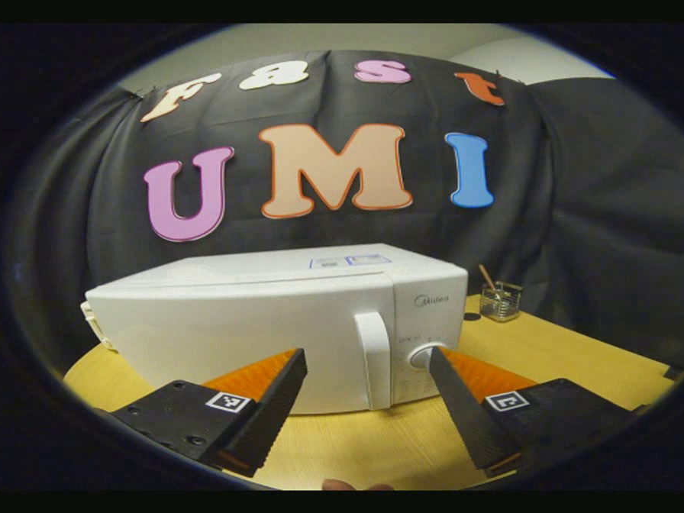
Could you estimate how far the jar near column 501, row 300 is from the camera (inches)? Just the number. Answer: 18.6
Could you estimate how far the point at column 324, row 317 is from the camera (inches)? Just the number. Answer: 7.7
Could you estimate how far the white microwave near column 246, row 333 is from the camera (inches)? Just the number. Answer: 7.5
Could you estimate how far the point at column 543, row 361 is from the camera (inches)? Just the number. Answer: 10.9
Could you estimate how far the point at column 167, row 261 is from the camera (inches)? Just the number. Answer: 21.0
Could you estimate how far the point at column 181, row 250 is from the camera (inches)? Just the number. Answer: 21.1
